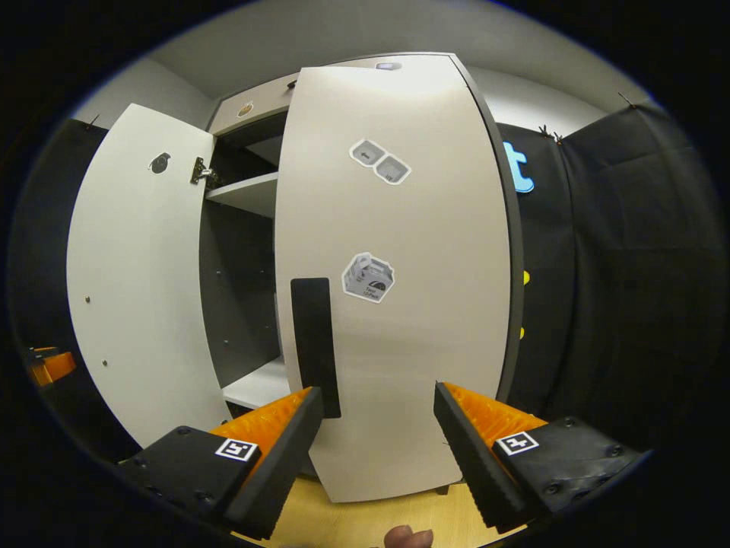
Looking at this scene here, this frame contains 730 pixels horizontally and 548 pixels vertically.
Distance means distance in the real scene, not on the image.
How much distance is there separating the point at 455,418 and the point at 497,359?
20.7cm

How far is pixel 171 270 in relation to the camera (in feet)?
0.972

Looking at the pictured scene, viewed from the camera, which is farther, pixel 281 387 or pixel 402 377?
pixel 281 387

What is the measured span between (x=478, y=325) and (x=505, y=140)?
3.564 ft

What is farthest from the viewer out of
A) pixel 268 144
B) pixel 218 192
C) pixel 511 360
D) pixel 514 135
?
pixel 514 135

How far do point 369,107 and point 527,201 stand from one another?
85.3 cm

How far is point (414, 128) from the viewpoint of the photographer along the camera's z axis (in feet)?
0.867

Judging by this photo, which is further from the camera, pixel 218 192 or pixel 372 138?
pixel 218 192

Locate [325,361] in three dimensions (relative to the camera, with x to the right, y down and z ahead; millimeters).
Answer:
(-46, 115, 264)

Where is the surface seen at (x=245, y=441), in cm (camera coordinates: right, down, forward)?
(-5.2, 8.1, 7.1)

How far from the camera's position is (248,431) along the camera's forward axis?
0.262 feet

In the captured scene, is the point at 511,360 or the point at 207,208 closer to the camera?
the point at 511,360

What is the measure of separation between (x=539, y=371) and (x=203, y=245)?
1.257 m

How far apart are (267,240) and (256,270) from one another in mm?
106

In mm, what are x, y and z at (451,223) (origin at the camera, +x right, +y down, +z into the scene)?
(98, -66, 261)

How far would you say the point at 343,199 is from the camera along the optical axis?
276 mm

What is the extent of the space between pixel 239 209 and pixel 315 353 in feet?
1.384

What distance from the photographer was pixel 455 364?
0.264 m

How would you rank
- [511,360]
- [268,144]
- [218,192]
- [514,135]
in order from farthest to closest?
[514,135], [268,144], [218,192], [511,360]

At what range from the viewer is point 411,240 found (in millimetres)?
268

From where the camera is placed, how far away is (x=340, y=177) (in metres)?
0.276

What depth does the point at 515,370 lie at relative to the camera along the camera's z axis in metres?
0.801

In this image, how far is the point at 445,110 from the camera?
25.8cm
